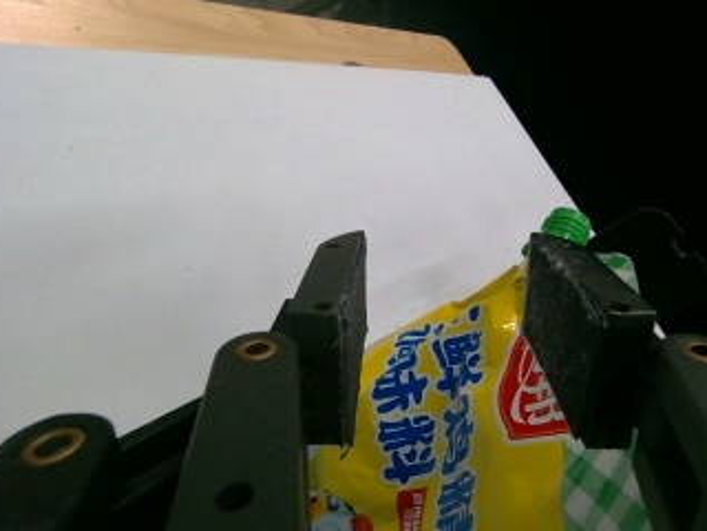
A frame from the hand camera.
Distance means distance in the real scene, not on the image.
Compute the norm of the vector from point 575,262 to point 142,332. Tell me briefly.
That's roughly 22.4 cm.
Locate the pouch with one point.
451,410
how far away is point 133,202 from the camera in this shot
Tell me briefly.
Around 28.5 cm.
